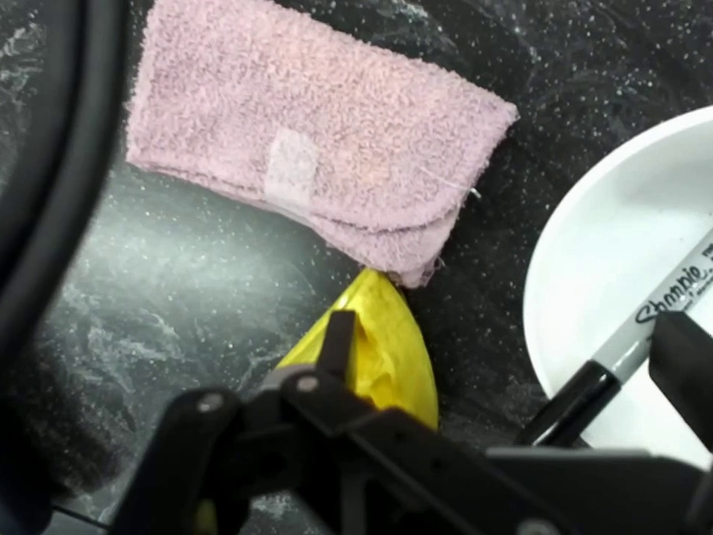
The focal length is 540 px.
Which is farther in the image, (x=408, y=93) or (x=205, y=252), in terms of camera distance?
(x=205, y=252)

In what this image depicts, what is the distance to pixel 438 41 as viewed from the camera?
0.198 metres

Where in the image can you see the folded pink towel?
[334, 104]

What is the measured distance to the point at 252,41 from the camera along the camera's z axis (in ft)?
0.666

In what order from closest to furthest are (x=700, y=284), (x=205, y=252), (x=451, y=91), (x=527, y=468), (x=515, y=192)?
(x=527, y=468) < (x=700, y=284) < (x=451, y=91) < (x=515, y=192) < (x=205, y=252)

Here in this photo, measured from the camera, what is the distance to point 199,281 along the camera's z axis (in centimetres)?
27.3

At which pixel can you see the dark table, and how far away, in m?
(550, 52), 0.185 m

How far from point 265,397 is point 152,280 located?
0.608 feet

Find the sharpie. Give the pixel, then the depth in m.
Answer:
(688,278), 0.159 m

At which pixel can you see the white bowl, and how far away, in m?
(587, 237), 0.170 m

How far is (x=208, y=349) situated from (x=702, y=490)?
245 mm

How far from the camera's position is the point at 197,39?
21.1 cm

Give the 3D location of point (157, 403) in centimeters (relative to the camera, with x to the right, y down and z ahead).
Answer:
(-10.9, 7.5, 30.9)

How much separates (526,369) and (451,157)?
98mm

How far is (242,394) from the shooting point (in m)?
0.284

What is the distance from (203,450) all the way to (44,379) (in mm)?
293

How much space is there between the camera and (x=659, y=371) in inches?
5.76

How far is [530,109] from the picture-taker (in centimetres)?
19.3

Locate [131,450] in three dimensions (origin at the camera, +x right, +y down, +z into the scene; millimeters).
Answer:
(-131, 107, 330)

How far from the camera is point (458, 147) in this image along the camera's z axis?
0.582 feet

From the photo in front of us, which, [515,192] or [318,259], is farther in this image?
[318,259]
